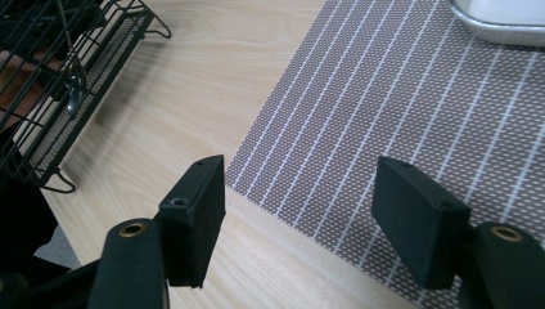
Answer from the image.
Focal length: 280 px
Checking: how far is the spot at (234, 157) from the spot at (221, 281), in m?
0.076 m.
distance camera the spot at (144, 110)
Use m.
0.276 m.
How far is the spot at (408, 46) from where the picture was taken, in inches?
6.1 in.
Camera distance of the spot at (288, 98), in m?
0.185 m.
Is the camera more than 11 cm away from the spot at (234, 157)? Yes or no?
Yes.
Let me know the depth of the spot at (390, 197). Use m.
0.089 m.
